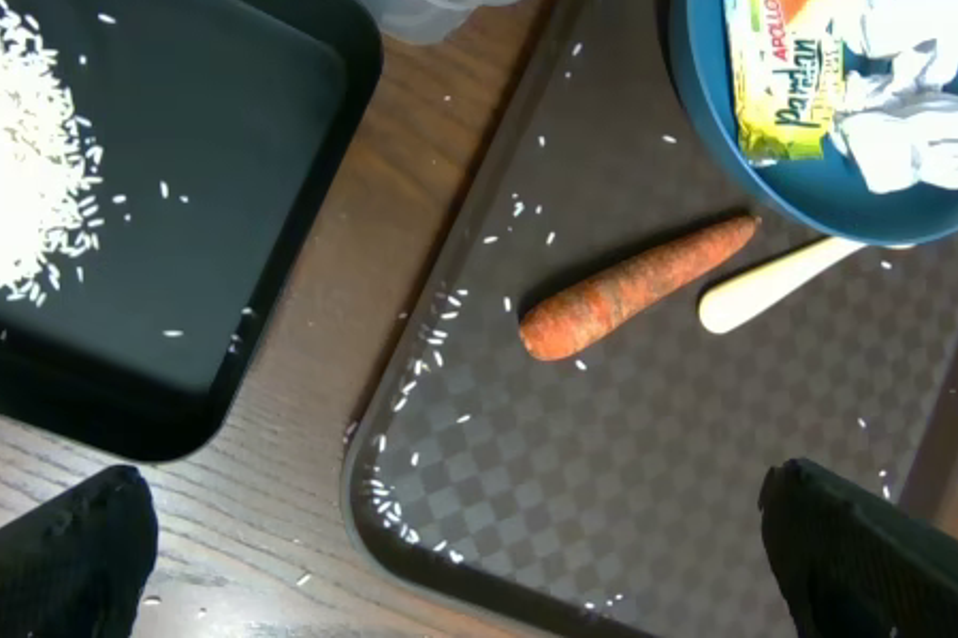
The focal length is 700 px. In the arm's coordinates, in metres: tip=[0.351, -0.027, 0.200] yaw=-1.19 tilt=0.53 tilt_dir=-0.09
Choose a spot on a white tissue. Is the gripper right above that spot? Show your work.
White tissue: pixel (944, 139)
Going straight down, the gripper lands at: (323, 338)
Error right in the image ≈ 0.279 m
Error up in the image ≈ 0.094 m
Image right, in the arm's axes = (cos(yaw), sin(yaw)) = (cos(-1.19), sin(-1.19)) = (0.372, -0.928)
Image up, in the arm's axes = (-sin(yaw), cos(yaw)) = (0.928, 0.372)
Move = error right × image right + error up × image up = 0.279 × (0.372, -0.928) + 0.094 × (0.928, 0.372) = (0.191, -0.224) m
Target = tip + move = (0.351, -0.027) + (0.191, -0.224) = (0.542, -0.251) m
Distance to move = √(0.191² + (-0.224)²) = 0.294 m
Lined up (within 0.02 m)? 0.294 ≥ 0.02, so no
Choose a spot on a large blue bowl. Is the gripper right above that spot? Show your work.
Large blue bowl: pixel (816, 188)
Going straight down, the gripper lands at: (323, 338)
Error right in the image ≈ 0.229 m
Error up in the image ≈ 0.071 m
Image right, in the arm's axes = (cos(yaw), sin(yaw)) = (cos(-1.19), sin(-1.19)) = (0.372, -0.928)
Image up, in the arm's axes = (-sin(yaw), cos(yaw)) = (0.928, 0.372)
Move = error right × image right + error up × image up = 0.229 × (0.372, -0.928) + 0.071 × (0.928, 0.372) = (0.151, -0.186) m
Target = tip + move = (0.351, -0.027) + (0.151, -0.186) = (0.502, -0.213) m
Distance to move = √(0.151² + (-0.186)²) = 0.240 m
Lined up (within 0.02 m)? 0.240 ≥ 0.02, so no
